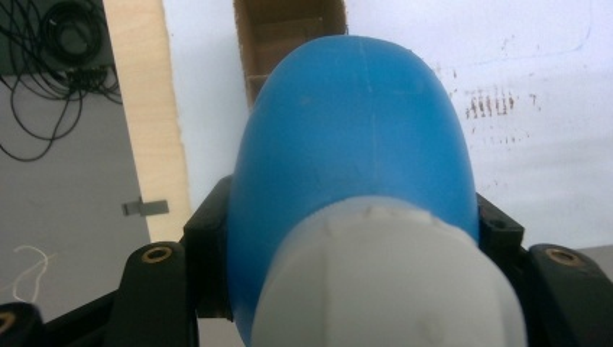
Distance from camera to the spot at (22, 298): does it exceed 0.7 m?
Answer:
yes
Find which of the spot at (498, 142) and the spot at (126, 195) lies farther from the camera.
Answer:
spot at (126, 195)
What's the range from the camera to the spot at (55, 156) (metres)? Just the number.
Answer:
1.122
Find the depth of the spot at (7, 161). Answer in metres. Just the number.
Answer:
1.122
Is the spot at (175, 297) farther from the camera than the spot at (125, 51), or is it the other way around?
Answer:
spot at (125, 51)
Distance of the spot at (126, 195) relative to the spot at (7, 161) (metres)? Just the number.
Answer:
0.439
